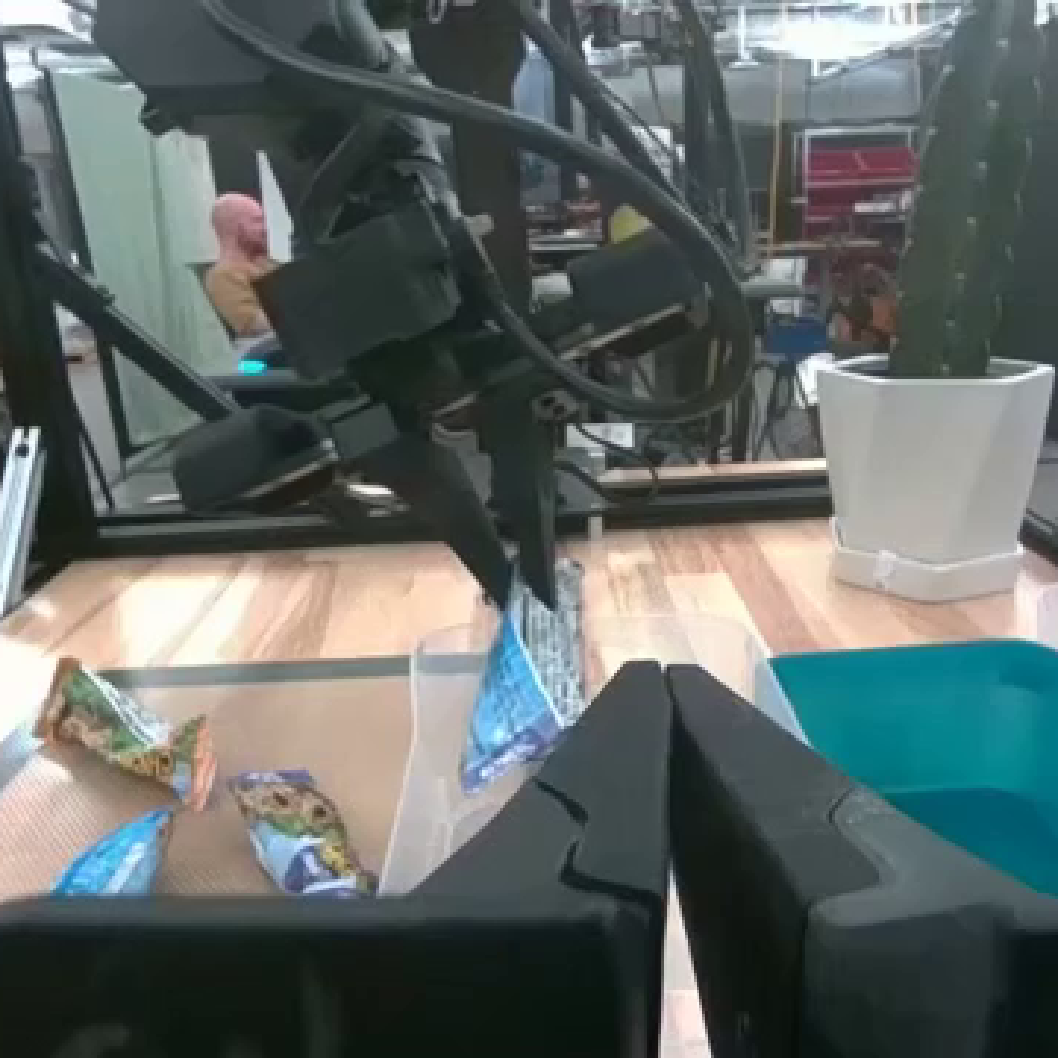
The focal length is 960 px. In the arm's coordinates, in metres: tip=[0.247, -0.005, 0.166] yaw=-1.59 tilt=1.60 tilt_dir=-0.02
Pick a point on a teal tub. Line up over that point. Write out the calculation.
Teal tub: at (974, 730)
Spot straight below the gripper: below the picture
Offset right in the picture ~ 0.163 m
Offset up in the picture ~ 0.260 m
Picture right, in the arm's axes = (cos(yaw), sin(yaw)) = (cos(-1.59), sin(-1.59)) = (-0.019, -1.000)
Picture up, in the arm's axes = (-sin(yaw), cos(yaw)) = (1.000, -0.019)
Move = offset right * picture right + offset up * picture up = 0.163 * (-0.019, -1.000) + 0.260 * (1.000, -0.019) = (0.257, -0.168) m
Target = tip + move = (0.247, -0.005) + (0.257, -0.168) = (0.504, -0.173) m
Length of the move = sqrt(0.257**2 + (-0.168)**2) = 0.307 m
Lined up before the move (within 0.02 m)? 0.307 >= 0.02, so no
